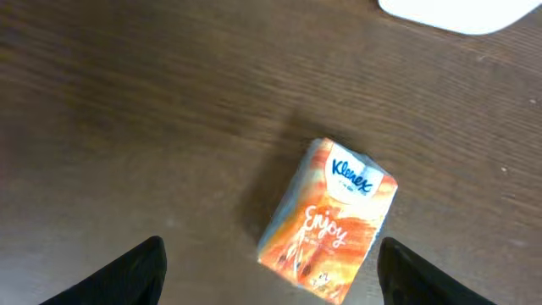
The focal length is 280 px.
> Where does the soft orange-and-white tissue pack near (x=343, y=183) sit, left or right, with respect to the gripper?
right
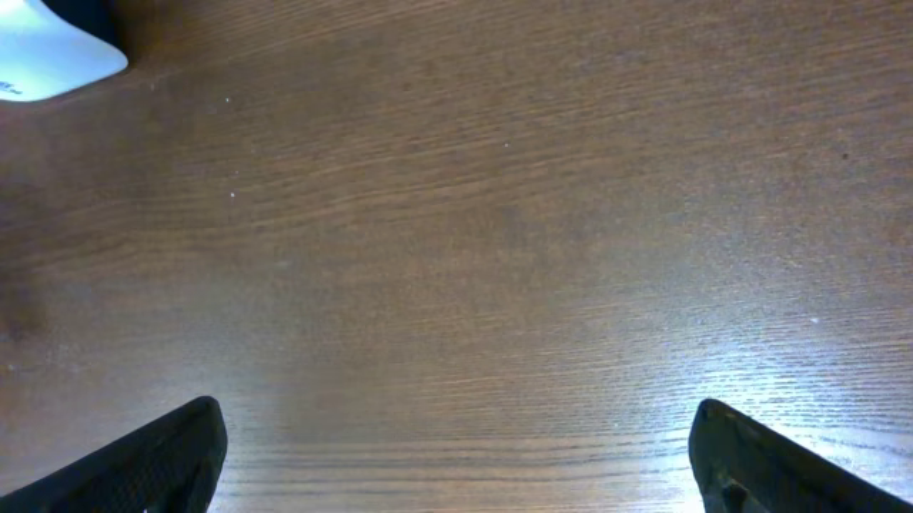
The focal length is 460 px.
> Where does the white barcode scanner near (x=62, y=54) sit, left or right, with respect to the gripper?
left
